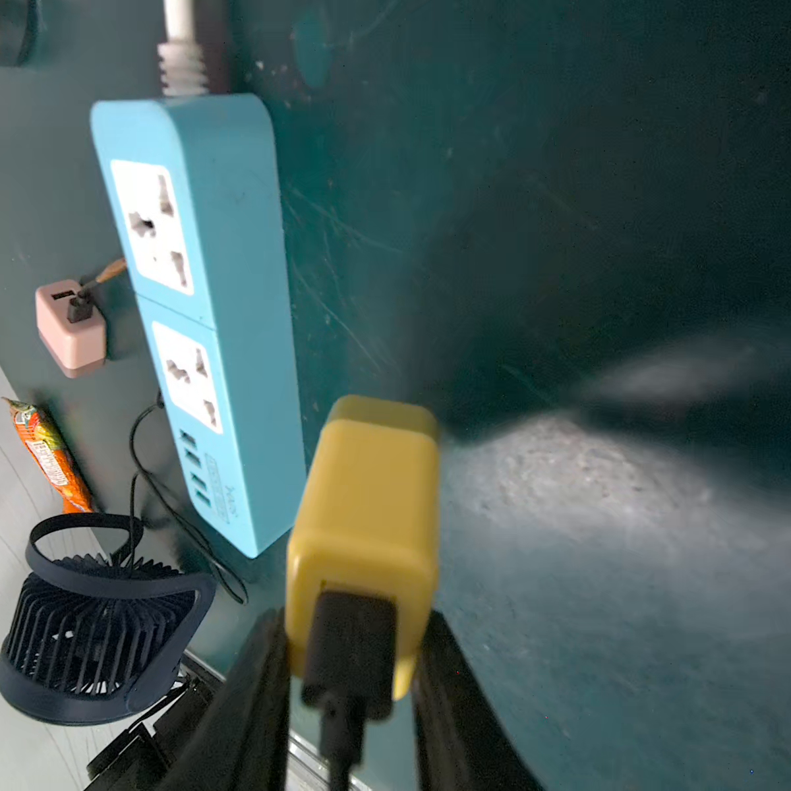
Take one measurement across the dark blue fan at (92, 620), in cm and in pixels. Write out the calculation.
Real span ≈ 12.8 cm
Opposite edges: (18, 601), (188, 645)
Span in pixels = √((188 - 18)² + (645 - 601)²) = 176 px
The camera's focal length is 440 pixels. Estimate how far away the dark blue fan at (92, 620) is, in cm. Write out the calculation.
Distance from the camera = focal length · real span / span in pixels = 440 · 12.8 / 176 = 32.0 cm
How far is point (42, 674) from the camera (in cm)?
31.7
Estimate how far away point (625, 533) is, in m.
0.11
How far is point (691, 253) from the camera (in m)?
0.08
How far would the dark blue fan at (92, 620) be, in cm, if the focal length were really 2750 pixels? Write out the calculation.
Distance from the camera = focal length · real span / span in pixels = 2750 · 12.8 / 176 = 200.0 cm
